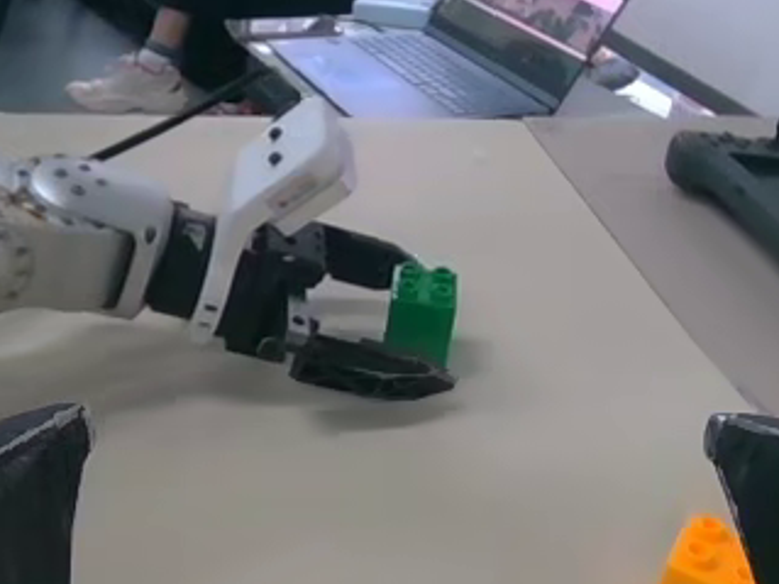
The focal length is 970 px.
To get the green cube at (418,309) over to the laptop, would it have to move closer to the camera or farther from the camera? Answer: Farther.
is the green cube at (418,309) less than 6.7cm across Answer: Yes.
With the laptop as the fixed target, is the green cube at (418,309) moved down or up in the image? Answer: Up.
